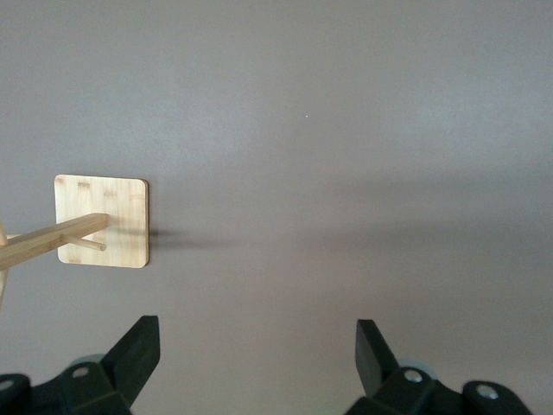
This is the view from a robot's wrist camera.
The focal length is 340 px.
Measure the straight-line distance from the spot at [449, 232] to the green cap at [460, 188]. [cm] can't see any green cap
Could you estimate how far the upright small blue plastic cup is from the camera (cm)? not in view
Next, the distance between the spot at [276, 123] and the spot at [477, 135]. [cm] 34.0
